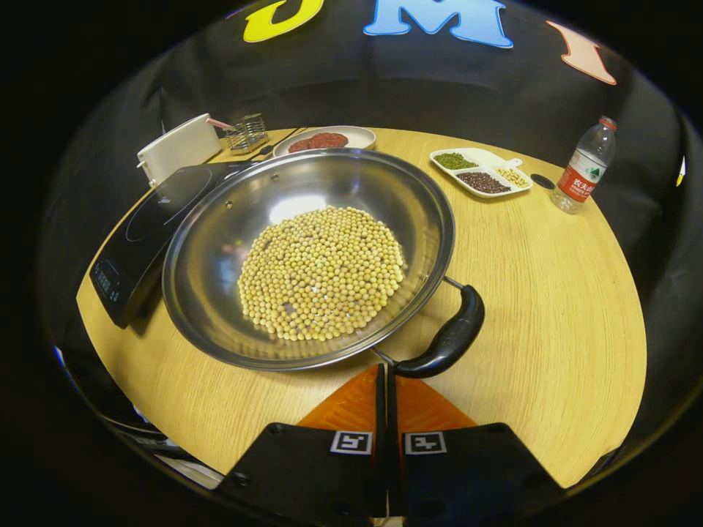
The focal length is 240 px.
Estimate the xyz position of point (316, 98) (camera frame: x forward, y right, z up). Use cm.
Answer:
(50.2, -12.2, 52.3)

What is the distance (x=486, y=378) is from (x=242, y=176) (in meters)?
0.359

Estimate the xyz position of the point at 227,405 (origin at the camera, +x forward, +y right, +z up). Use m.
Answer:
(0.158, -0.123, -0.146)

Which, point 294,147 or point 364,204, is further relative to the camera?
point 294,147

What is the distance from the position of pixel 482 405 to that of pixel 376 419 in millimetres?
122

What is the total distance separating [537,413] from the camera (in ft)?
0.371

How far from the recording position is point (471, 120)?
1.372ft

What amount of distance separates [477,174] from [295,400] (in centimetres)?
42.0

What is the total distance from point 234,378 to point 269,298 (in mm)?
97

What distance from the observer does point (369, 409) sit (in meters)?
0.090

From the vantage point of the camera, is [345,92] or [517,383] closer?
[517,383]

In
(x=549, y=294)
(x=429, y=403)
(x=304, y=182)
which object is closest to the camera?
(x=429, y=403)

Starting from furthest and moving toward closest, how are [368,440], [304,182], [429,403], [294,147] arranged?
[294,147], [304,182], [429,403], [368,440]

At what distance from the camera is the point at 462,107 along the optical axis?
398 millimetres

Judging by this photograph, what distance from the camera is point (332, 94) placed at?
48.0 cm

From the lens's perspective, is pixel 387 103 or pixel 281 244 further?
pixel 387 103

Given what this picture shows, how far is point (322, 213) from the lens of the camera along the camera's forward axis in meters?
0.280

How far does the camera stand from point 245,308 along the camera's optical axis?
0.213m

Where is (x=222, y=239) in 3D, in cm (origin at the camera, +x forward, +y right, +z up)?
(25.1, -15.5, 3.2)

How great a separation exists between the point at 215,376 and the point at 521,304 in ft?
1.039

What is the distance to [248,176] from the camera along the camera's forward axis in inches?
10.24

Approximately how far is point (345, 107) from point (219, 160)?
14.67 inches

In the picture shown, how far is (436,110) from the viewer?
0.436 meters
